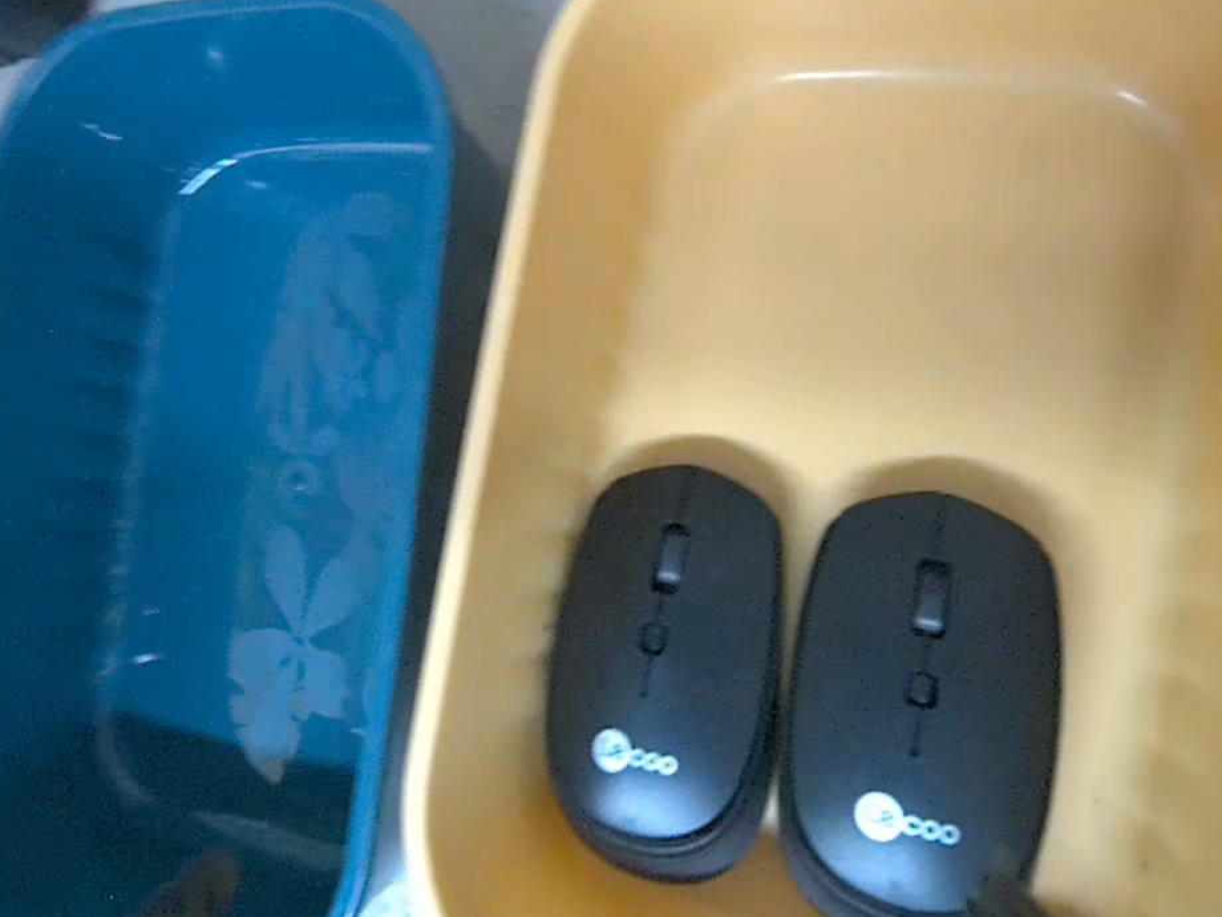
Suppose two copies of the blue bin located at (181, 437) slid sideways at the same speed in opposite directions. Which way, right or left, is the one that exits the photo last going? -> Right.
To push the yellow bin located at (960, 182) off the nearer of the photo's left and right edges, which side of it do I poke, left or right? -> Left.
